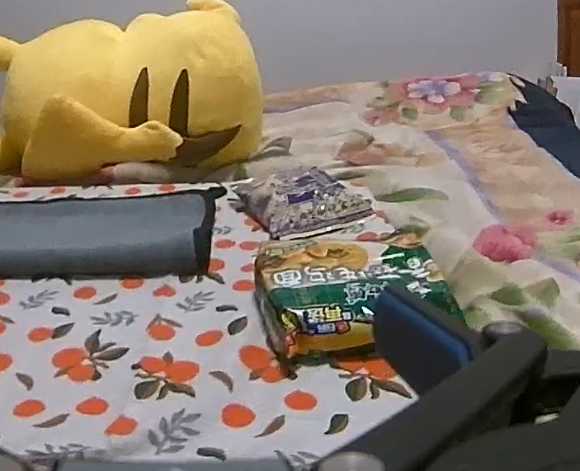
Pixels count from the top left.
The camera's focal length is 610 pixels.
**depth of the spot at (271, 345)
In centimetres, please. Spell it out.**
forty-five centimetres

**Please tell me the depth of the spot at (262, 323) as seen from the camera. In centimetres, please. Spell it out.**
forty-seven centimetres

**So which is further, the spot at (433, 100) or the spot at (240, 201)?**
the spot at (433, 100)

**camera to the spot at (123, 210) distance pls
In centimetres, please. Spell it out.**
sixty-six centimetres

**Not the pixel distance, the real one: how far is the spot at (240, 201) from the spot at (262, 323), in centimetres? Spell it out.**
twenty-six centimetres

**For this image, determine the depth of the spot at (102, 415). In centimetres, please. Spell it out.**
thirty-seven centimetres

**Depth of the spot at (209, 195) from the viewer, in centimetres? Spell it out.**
sixty-eight centimetres

